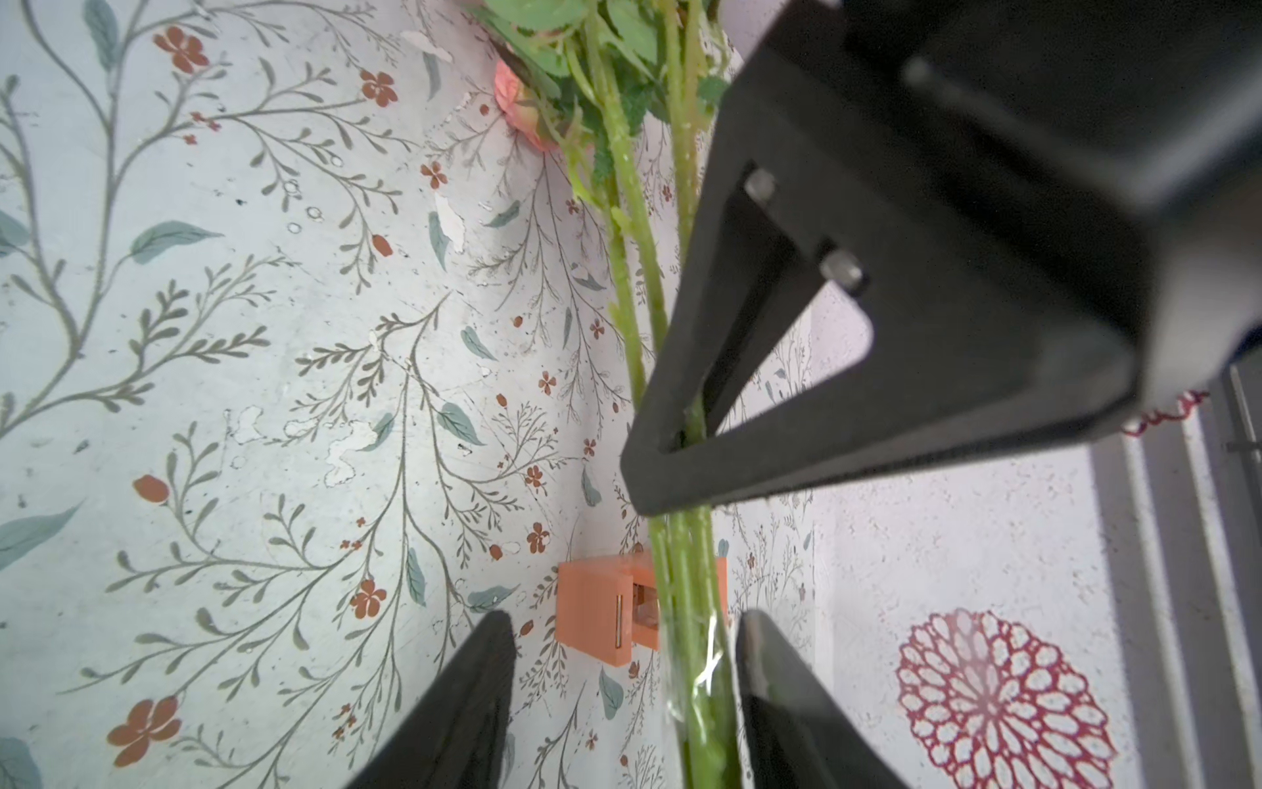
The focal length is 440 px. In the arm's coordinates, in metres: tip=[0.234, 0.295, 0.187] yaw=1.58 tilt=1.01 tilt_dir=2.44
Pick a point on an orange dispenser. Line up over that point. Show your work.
Orange dispenser: pixel (607, 587)
Where the gripper would land: (369, 559)
Error right in the image ≈ 0.113 m
Error up in the image ≈ -0.018 m
Image right, in the arm's axes = (cos(yaw), sin(yaw)) = (cos(1.58), sin(1.58)) = (-0.009, 1.000)
Image up, in the arm's axes = (-sin(yaw), cos(yaw)) = (-1.000, -0.009)
Move = error right * image right + error up * image up = 0.113 * (-0.009, 1.000) + (-0.018) * (-1.000, -0.009) = (0.017, 0.113) m
Goal = tip + move = (0.234, 0.295) + (0.017, 0.113) = (0.251, 0.408) m
Distance to move = sqrt(0.017^2 + 0.113^2) = 0.114 m
Lined up to begin with (within 0.02 m)? 0.114 >= 0.02, so no
